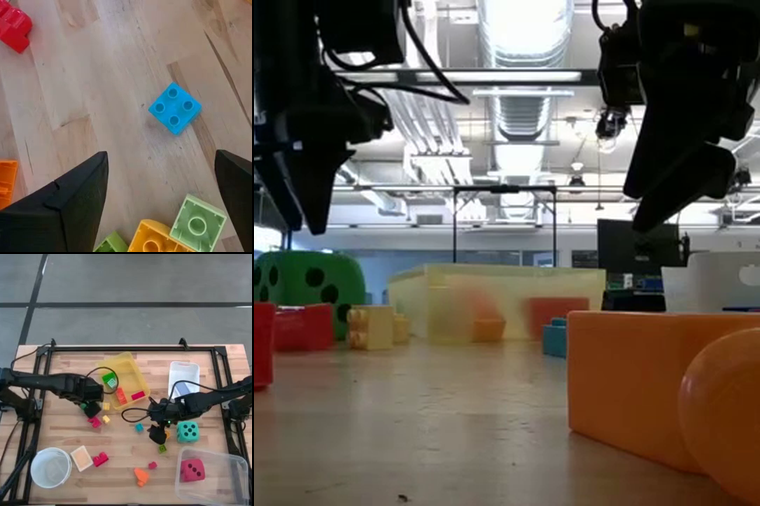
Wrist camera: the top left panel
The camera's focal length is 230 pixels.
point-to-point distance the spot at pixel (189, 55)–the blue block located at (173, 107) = 6 centimeters
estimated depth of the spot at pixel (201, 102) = 20 centimeters
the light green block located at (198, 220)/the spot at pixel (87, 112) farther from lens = the spot at pixel (87, 112)
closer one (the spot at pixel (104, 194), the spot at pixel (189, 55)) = the spot at pixel (104, 194)
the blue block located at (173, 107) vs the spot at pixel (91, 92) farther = the spot at pixel (91, 92)
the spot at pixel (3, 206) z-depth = 24 centimeters
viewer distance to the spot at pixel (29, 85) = 26 centimeters
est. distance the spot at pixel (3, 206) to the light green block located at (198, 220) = 19 centimeters
